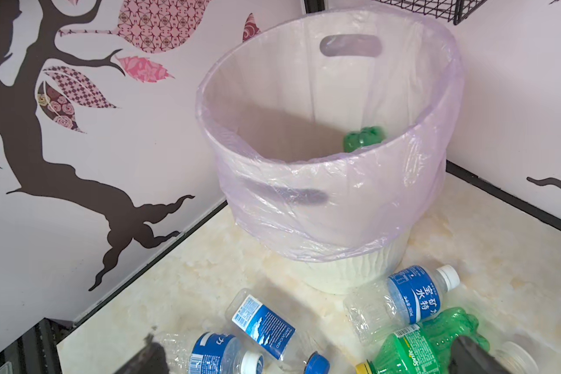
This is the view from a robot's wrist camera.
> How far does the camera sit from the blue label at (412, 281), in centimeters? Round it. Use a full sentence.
The camera sees the blue label at (412, 281) at a depth of 39 centimeters.
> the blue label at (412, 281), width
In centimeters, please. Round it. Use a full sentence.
The blue label at (412, 281) is roughly 5 centimeters across.
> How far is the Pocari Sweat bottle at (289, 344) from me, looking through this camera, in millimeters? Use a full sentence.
In camera coordinates, the Pocari Sweat bottle at (289, 344) has a depth of 377 millimeters.
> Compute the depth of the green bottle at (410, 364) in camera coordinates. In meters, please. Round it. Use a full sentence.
Looking through the camera, the green bottle at (410, 364) is about 0.34 meters away.
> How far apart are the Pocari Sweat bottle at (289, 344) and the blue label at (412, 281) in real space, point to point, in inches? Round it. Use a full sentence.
Measured point to point, the Pocari Sweat bottle at (289, 344) and the blue label at (412, 281) are 7 inches apart.
